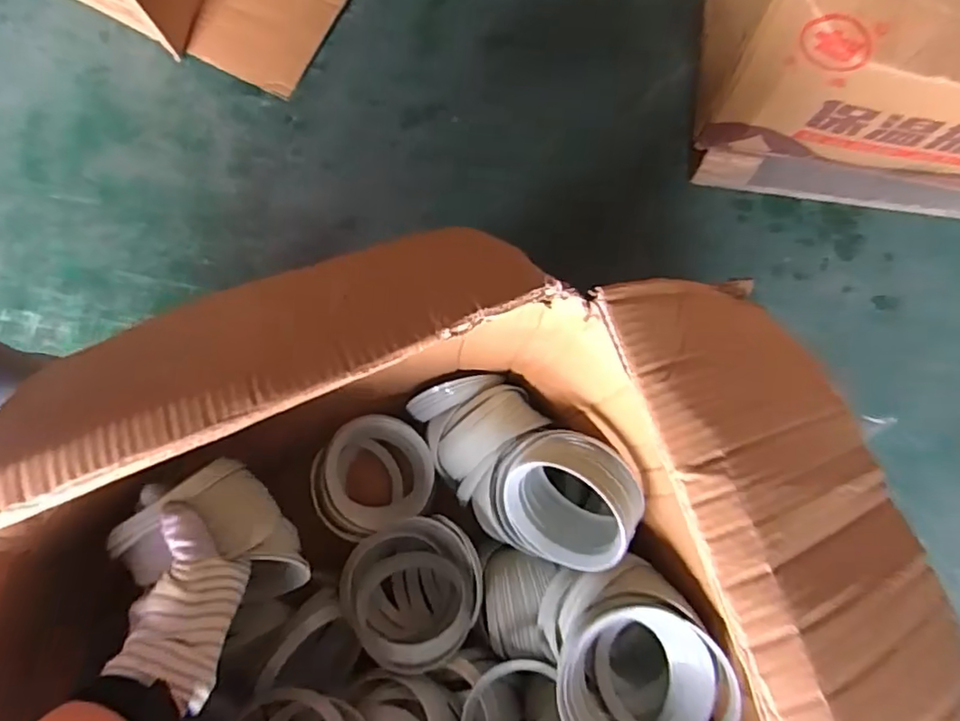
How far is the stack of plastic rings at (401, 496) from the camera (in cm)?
67.5
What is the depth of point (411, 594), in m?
0.59
